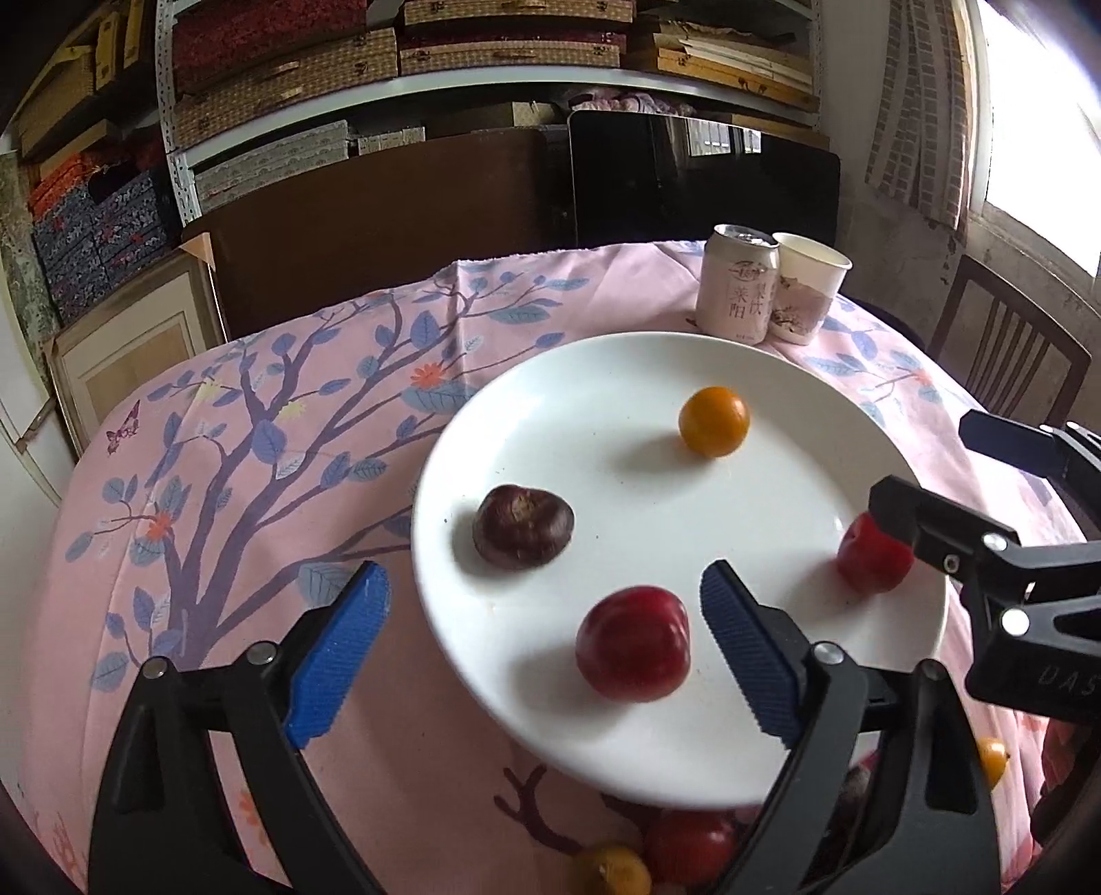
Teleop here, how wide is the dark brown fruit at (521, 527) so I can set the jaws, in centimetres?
4.1 centimetres
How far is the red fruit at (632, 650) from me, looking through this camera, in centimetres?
11.6 centimetres
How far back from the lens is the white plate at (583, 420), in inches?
9.5 inches
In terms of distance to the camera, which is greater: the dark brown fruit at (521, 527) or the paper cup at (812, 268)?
The paper cup
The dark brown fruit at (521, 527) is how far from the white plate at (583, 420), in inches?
3.6 inches
